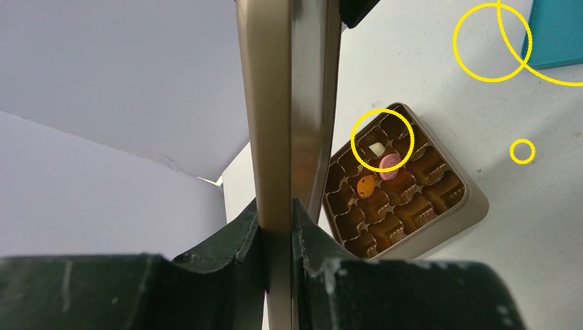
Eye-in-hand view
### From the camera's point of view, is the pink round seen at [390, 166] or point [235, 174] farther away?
Point [235, 174].

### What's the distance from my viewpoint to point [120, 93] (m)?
0.681 m.

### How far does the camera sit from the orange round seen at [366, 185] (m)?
0.435 m.

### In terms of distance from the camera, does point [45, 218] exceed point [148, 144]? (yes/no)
No.

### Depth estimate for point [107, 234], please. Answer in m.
0.615 m.

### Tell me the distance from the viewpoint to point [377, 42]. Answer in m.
0.585 m.

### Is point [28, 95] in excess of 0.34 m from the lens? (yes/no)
Yes.

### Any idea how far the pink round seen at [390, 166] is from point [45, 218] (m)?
0.628 m.

